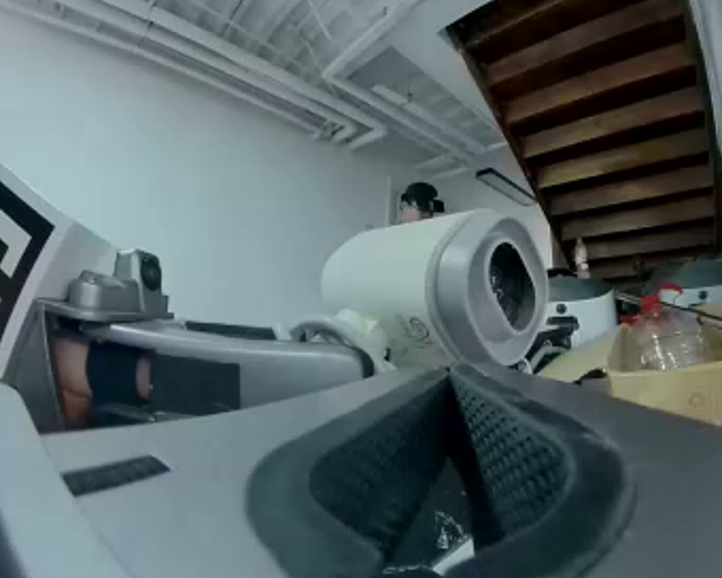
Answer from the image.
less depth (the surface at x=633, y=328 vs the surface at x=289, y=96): surface at x=633, y=328
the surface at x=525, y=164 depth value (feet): 6.0
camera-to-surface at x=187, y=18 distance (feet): 5.2
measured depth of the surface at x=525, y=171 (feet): 6.0
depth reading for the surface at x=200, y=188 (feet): 6.7
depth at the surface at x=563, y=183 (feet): 5.8
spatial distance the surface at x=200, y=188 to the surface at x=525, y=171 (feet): 7.2
